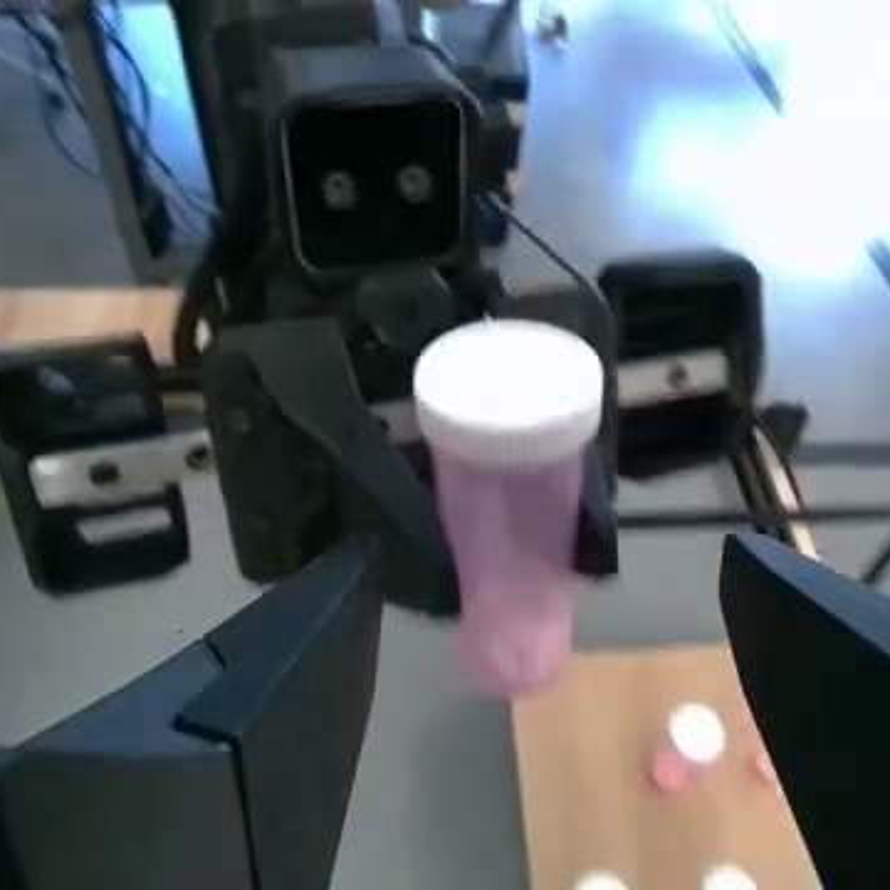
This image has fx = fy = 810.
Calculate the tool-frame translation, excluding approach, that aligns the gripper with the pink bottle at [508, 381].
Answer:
Left: 1 centimetre, then up: 2 centimetres
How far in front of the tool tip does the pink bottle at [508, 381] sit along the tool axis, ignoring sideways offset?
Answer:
Roughly 2 centimetres
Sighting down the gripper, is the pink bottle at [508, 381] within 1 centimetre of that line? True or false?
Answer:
False
